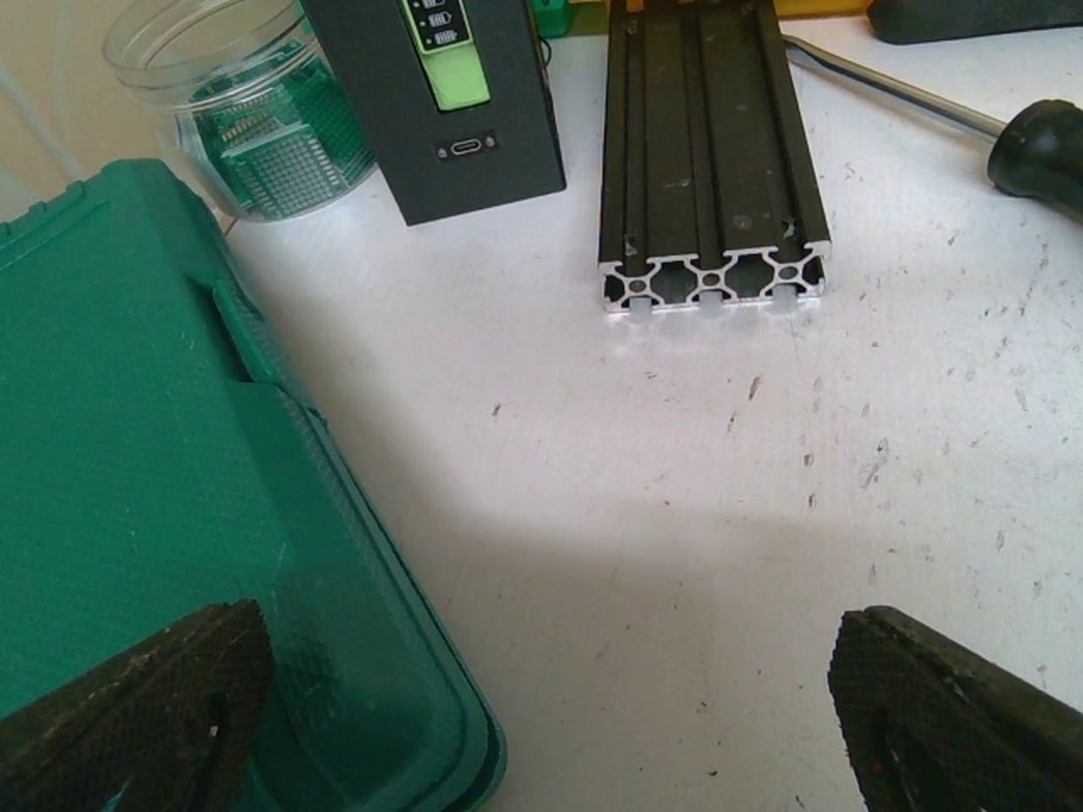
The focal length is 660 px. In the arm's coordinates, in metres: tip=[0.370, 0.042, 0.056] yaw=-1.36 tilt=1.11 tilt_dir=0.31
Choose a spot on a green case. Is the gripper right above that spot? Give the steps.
Green case: pixel (153, 493)
Going straight down, the gripper lands at: (605, 721)
Offset right in the image ≈ -0.082 m
Offset up in the image ≈ 0.035 m
Image right, in the arm's axes = (cos(yaw), sin(yaw)) = (cos(-1.36), sin(-1.36)) = (0.209, -0.978)
Image up, in the arm's axes = (-sin(yaw), cos(yaw)) = (0.978, 0.209)
Move = offset right · image right + offset up · image up = -0.082 · (0.209, -0.978) + 0.035 · (0.978, 0.209) = (0.017, 0.088) m
Target = tip + move = (0.370, 0.042) + (0.017, 0.088) = (0.387, 0.130) m
Distance to move = √(0.017² + 0.088²) = 0.090 m
Lined up (within 0.02 m)? 0.090 ≥ 0.02, so no
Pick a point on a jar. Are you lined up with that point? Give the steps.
Jar: pixel (236, 102)
Going straight down, the gripper lands at: (605, 721)
Offset right in the image ≈ -0.109 m
Offset up in the image ≈ 0.186 m
Image right, in the arm's axes = (cos(yaw), sin(yaw)) = (cos(-1.36), sin(-1.36)) = (0.209, -0.978)
Image up, in the arm's axes = (-sin(yaw), cos(yaw)) = (0.978, 0.209)
Move = offset right · image right + offset up · image up = -0.109 · (0.209, -0.978) + 0.186 · (0.978, 0.209) = (0.159, 0.145) m
Target = tip + move = (0.370, 0.042) + (0.159, 0.145) = (0.529, 0.187) m
Distance to move = √(0.159² + 0.145²) = 0.215 m
Lined up (within 0.02 m)? 0.215 ≥ 0.02, so no
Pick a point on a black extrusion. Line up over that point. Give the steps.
Black extrusion: pixel (711, 153)
Going straight down, the gripper lands at: (605, 721)
Offset right in the image ≈ 0.042 m
Offset up in the image ≈ 0.145 m
Image right, in the arm's axes = (cos(yaw), sin(yaw)) = (cos(-1.36), sin(-1.36)) = (0.209, -0.978)
Image up, in the arm's axes = (-sin(yaw), cos(yaw)) = (0.978, 0.209)
Move = offset right · image right + offset up · image up = 0.042 · (0.209, -0.978) + 0.145 · (0.978, 0.209) = (0.151, -0.011) m
Target = tip + move = (0.370, 0.042) + (0.151, -0.011) = (0.521, 0.031) m
Distance to move = √(0.151² + (-0.011)²) = 0.151 m
Already lined up (within 0.02 m)? 0.151 ≥ 0.02, so no
